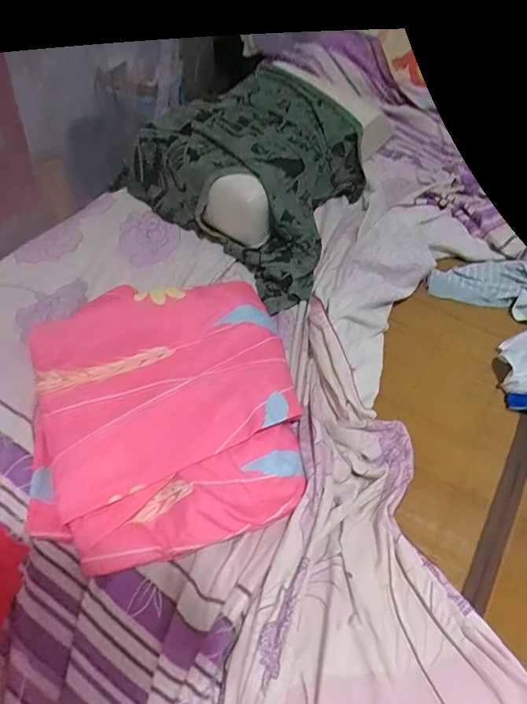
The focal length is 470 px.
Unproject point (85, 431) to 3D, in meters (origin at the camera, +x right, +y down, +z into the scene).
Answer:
(-0.236, 0.106, 0.618)

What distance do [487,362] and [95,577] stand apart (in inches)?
27.07

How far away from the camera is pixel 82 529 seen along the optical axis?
22.02 inches

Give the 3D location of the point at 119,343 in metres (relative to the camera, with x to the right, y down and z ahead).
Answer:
(-0.216, -0.012, 0.704)

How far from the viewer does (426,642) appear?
0.547m

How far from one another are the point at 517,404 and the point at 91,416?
65.0 cm

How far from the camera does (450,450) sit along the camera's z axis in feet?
2.319

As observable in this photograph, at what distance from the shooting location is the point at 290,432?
2.214ft

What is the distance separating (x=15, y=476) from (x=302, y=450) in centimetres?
38.3

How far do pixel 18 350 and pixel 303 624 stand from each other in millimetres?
607

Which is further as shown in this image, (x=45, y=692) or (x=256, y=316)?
(x=256, y=316)

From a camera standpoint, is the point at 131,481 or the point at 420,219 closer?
the point at 131,481

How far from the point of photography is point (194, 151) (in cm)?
89.2

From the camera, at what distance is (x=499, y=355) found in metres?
0.809

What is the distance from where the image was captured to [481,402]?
763mm

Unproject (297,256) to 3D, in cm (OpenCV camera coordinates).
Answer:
(6.5, -18.2, 89.0)

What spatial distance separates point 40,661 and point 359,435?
0.461 m

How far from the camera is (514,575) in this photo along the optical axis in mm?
598

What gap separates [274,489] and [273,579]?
112 millimetres

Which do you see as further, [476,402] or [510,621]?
[476,402]

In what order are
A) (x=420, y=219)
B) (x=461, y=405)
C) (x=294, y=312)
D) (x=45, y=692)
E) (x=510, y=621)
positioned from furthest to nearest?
(x=420, y=219) → (x=294, y=312) → (x=461, y=405) → (x=510, y=621) → (x=45, y=692)

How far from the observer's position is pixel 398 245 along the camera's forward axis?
0.874 metres

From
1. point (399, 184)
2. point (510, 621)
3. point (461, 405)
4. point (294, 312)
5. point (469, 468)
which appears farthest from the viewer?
point (399, 184)
